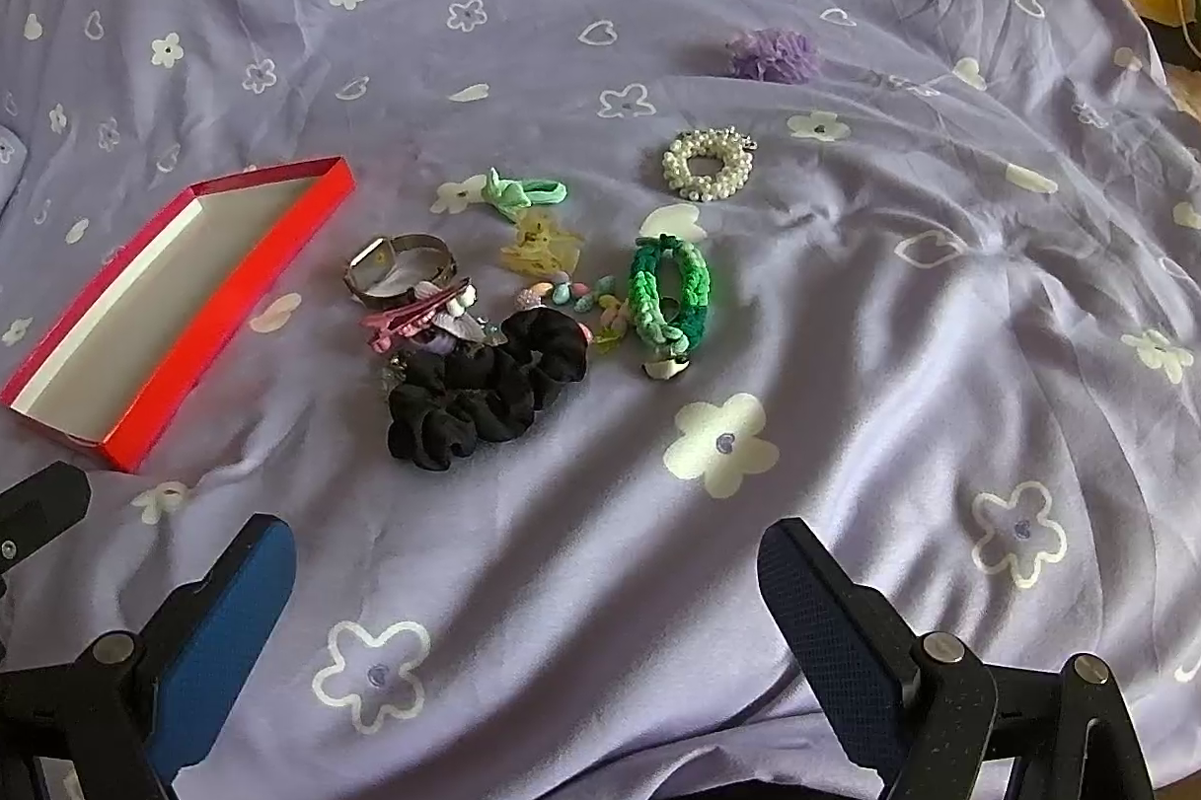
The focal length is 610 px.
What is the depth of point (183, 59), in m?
0.584
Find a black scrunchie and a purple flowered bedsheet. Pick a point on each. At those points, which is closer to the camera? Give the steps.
Black scrunchie: pixel (462, 398), depth ≈ 23.0 cm
Purple flowered bedsheet: pixel (1000, 339), depth ≈ 20.7 cm
Compare the depths: 20.7 < 23.0
Answer: purple flowered bedsheet
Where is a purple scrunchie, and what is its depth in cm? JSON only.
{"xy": [769, 54], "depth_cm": 39.9}
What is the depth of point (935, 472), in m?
0.182
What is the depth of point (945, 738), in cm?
4.8
